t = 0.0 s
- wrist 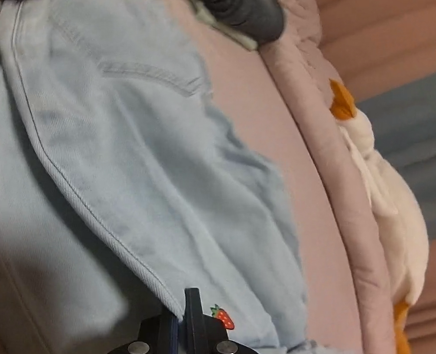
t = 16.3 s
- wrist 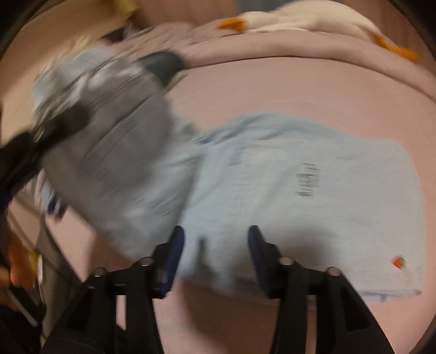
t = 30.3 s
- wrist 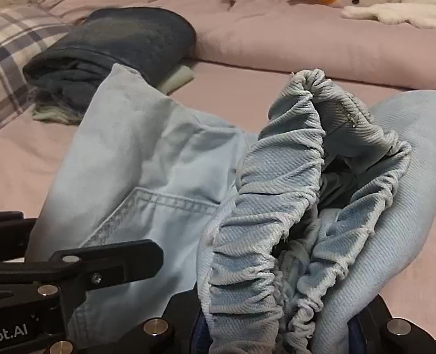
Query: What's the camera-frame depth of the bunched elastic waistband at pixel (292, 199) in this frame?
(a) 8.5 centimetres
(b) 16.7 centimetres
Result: (a)
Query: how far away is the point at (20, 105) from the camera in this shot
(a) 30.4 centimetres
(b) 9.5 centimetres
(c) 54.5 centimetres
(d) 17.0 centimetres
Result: (c)
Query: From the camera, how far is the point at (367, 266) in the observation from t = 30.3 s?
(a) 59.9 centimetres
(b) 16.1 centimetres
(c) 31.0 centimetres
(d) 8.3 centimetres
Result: (d)
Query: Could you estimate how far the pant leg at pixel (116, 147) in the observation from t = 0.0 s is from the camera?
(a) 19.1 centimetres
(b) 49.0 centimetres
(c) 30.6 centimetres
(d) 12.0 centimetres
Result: (d)
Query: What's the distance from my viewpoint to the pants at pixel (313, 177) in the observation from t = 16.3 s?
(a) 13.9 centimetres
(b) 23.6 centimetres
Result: (a)
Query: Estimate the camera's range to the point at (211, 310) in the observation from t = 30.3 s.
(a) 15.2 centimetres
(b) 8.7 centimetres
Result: (b)
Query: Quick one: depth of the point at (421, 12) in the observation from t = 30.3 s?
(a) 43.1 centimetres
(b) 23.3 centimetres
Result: (a)
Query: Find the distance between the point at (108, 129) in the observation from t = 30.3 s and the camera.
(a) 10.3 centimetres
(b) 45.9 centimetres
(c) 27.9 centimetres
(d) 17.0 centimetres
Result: (d)
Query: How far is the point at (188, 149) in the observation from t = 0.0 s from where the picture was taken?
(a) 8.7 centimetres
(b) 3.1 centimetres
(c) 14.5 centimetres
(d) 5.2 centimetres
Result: (c)
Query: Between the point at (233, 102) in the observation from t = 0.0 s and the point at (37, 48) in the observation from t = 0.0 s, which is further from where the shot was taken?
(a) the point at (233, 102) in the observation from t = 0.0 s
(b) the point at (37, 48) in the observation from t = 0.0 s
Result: (a)
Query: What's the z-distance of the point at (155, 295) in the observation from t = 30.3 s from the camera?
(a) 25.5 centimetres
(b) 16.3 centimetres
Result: (b)
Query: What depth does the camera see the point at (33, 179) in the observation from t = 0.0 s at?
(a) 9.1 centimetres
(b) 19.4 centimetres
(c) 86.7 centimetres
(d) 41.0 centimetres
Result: (a)
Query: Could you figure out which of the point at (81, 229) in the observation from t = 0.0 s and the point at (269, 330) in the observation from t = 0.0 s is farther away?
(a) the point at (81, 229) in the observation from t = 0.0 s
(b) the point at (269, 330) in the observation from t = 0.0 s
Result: (b)
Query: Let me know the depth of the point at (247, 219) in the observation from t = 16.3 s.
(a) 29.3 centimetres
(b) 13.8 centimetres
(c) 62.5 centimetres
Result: (b)
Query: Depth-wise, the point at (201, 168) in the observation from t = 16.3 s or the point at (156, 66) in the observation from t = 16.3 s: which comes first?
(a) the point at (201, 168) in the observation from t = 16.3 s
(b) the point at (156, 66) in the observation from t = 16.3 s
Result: (a)
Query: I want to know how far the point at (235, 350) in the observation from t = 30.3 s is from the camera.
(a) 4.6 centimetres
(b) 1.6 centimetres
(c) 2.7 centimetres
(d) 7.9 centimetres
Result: (d)
